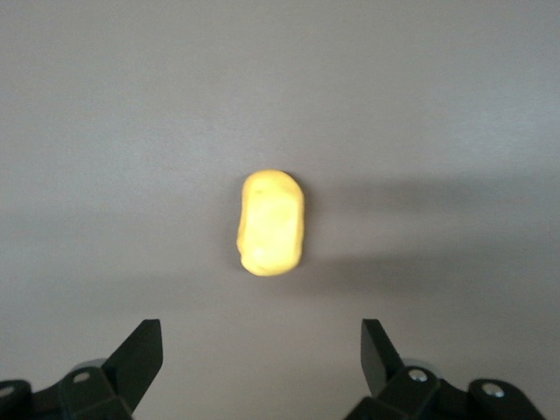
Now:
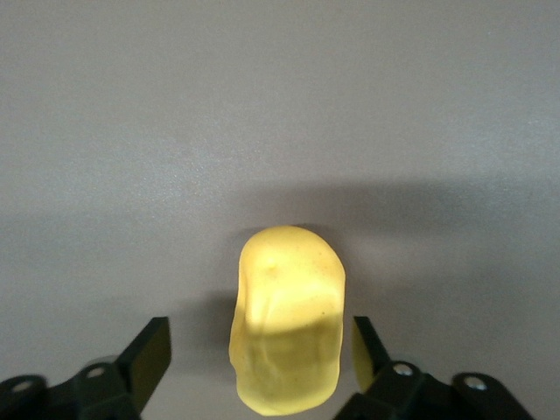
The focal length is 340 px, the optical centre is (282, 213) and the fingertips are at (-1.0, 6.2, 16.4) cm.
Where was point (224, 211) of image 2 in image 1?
[231, 164]
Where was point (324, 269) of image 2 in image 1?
[288, 190]
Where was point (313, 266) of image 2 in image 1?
[282, 188]
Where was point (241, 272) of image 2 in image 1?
[243, 197]
